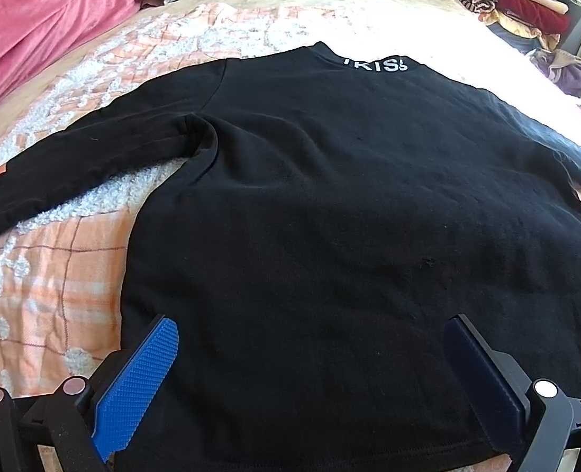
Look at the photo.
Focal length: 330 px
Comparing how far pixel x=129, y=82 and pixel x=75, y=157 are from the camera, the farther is pixel x=129, y=82.
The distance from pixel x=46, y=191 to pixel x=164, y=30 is 38.0 cm.
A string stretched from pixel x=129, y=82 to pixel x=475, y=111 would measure 43.0 cm.
